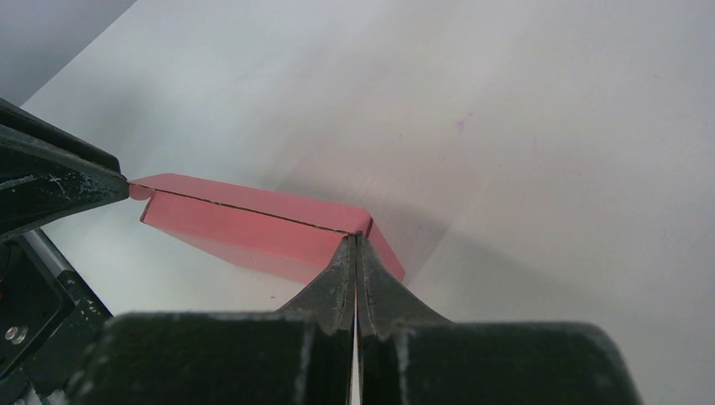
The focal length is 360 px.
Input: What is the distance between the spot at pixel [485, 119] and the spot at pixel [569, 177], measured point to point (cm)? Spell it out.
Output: Seven centimetres
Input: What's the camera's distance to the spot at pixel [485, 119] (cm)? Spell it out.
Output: Twenty-six centimetres
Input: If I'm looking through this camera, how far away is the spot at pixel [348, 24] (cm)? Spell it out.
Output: Thirty-six centimetres
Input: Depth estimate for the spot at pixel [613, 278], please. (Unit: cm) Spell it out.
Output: Nineteen centimetres
